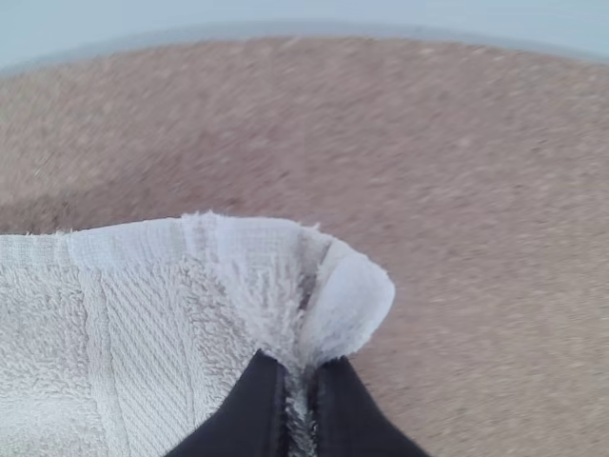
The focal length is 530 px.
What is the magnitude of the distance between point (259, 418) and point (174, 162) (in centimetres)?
7.3

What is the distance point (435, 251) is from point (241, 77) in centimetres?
6.0

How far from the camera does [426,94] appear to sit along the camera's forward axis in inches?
4.48

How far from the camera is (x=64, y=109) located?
0.387ft

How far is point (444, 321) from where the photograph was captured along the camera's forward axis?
0.386 ft

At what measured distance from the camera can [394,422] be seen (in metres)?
0.120

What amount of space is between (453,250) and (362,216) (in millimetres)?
22

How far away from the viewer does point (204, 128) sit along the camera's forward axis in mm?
117

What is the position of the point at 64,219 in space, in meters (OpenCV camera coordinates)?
(-0.063, -0.005, 0.120)

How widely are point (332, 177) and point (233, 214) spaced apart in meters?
0.024

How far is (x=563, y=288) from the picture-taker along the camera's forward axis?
0.116 m

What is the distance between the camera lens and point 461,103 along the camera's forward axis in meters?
0.114

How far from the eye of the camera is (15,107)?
0.119m

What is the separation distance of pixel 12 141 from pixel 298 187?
81 mm

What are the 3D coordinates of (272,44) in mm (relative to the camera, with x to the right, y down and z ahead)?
(-9, -46, 114)

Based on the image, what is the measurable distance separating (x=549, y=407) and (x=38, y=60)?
0.551ft

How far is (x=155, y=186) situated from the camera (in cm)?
11.8

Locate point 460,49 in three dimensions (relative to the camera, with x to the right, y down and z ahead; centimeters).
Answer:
(3.5, -4.6, 11.3)
